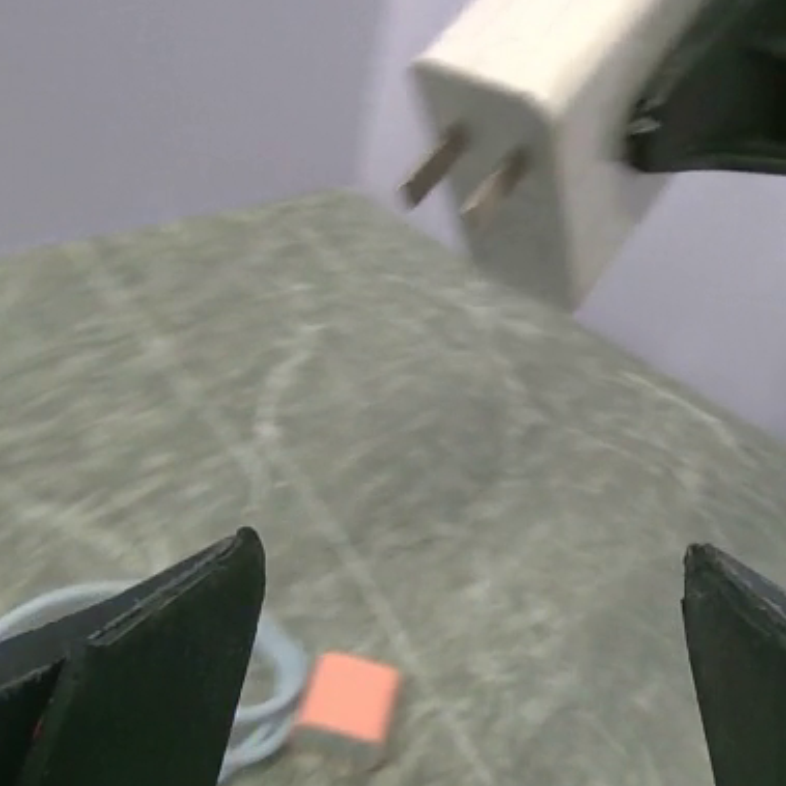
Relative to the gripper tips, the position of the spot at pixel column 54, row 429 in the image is higher.
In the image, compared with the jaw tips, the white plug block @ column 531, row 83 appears higher.
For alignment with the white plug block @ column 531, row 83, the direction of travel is right.
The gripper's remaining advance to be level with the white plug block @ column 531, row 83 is 6.3 cm.
